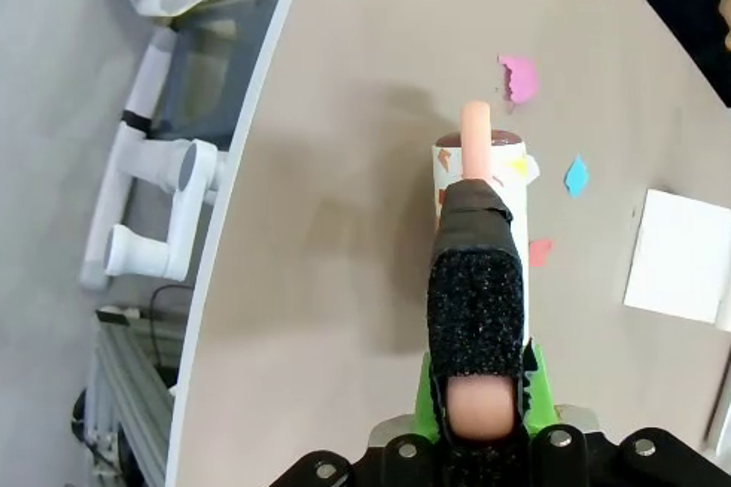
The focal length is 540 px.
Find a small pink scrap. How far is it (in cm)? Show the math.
Location: (521, 73)
Endpoints: (515, 57), (527, 100)
Span in pixels = √((527 − 515)² + (100 − 57)²) = 45 px
Physical span ≈ 2.7 cm
Distance from the camera = focal length × physical span ÷ span in pixels = 540 × 2.7 ÷ 45 = 32.4 cm
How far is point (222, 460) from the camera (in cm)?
21.7
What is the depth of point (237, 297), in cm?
21.1
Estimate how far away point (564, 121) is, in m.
0.341
